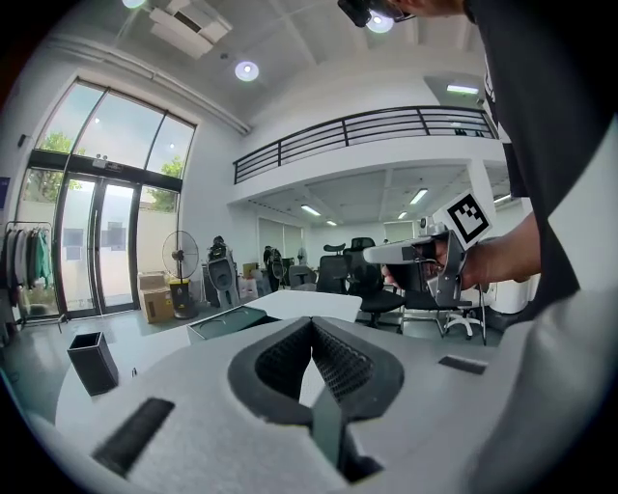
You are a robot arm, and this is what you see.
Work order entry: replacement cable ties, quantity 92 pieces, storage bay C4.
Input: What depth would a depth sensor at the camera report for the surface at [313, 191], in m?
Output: 3.91 m from the camera.
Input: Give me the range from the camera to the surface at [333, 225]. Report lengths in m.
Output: The depth is 7.10 m.
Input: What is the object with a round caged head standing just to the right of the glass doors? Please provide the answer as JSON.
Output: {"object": "pedestal fan"}
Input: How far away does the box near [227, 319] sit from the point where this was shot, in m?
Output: 0.45 m, roughly.
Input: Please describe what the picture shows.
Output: The picture shows a wide-angle view of a bright, high-ceilinged workspace with glass doors, office chairs and a railed upper level, with gripper jaws in the foreground and a person at the right holding a device bearing a black-and-white square marker.
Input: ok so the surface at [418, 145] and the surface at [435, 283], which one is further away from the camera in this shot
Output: It would be the surface at [418, 145].
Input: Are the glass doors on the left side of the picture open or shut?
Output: Shut
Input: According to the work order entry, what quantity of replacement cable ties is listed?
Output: 92 pieces
